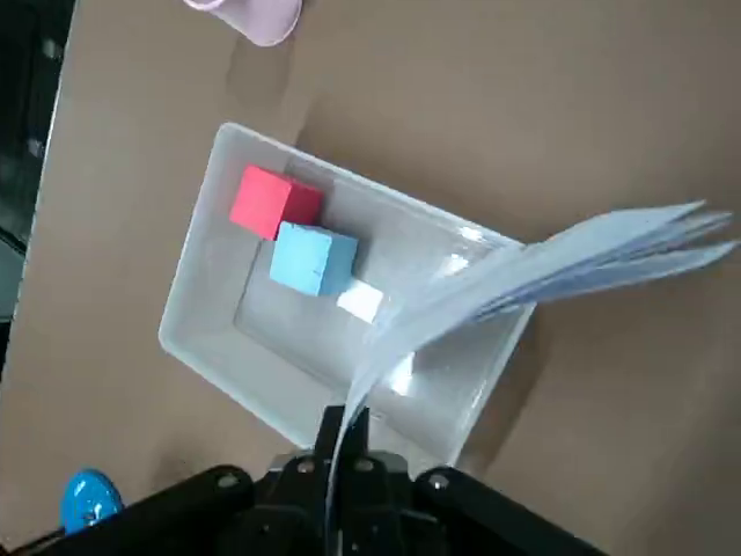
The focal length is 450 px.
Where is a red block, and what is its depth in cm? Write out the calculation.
Position in the image: (269, 199)
Edges: (237, 194), (314, 220)
Size in pixels = √((314 - 237)² + (220 - 194)²) = 81 px
Real size ≈ 8.3 cm
Distance = focal length × real size / size in pixels = 450 × 8.3 / 81 = 46.1 cm
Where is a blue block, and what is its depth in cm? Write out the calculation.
Position in the image: (313, 257)
Edges: (274, 253), (351, 268)
Size in pixels = √((351 - 274)² + (268 - 253)²) = 78 px
Real size ≈ 8.0 cm
Distance = focal length × real size / size in pixels = 450 × 8.0 / 78 = 46.2 cm
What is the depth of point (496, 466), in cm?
43.0
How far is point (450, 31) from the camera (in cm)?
42.4
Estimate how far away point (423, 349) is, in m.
0.45
